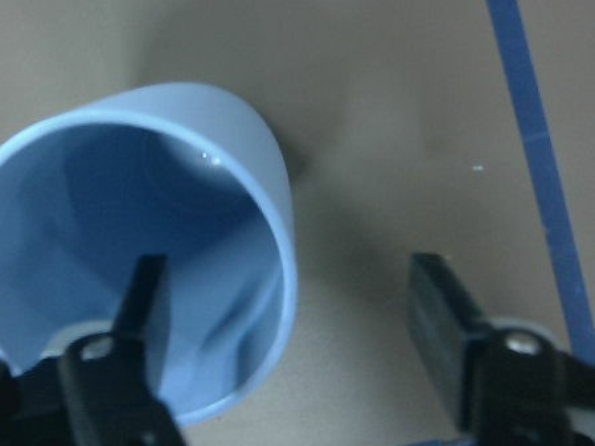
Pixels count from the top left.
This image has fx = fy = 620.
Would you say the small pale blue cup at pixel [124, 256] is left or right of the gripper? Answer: Left.
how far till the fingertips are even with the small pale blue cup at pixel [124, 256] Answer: 0.039 metres.
